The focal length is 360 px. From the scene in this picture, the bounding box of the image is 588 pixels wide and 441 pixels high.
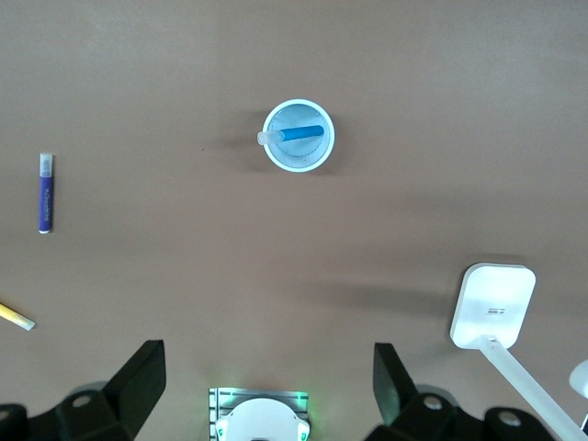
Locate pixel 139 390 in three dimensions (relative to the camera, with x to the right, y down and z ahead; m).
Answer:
(-0.056, 0.060, 0.125)

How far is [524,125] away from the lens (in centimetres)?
53.5

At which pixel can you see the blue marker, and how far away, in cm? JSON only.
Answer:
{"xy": [299, 133], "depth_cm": 48.4}

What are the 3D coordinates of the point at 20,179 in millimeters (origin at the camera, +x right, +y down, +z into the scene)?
(-436, -67, 557)

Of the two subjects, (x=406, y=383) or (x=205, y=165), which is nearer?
(x=406, y=383)

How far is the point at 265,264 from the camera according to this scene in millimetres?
607

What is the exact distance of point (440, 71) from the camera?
51.0 cm

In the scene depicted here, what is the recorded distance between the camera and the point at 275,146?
1.662 ft

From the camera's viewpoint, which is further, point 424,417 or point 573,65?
point 573,65

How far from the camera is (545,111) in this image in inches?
20.81

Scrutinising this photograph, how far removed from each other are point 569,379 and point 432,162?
0.536 m

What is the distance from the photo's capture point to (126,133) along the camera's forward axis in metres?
0.535

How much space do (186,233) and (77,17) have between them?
13.36 inches

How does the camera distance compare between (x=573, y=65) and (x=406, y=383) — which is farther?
(x=573, y=65)

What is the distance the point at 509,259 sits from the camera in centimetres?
60.7

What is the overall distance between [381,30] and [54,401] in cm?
89.1

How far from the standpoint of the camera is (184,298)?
628mm

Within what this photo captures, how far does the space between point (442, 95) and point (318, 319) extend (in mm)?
422
